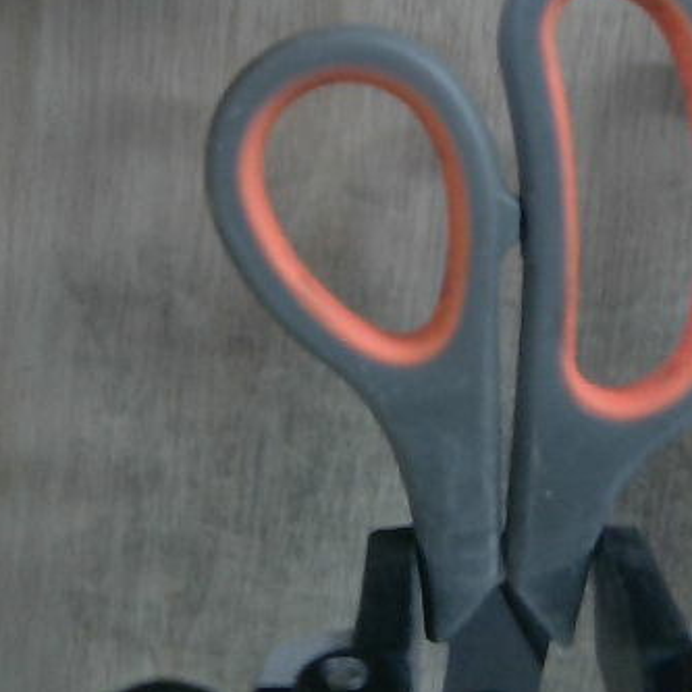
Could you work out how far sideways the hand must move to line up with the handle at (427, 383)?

That's 1.3 cm to the left.

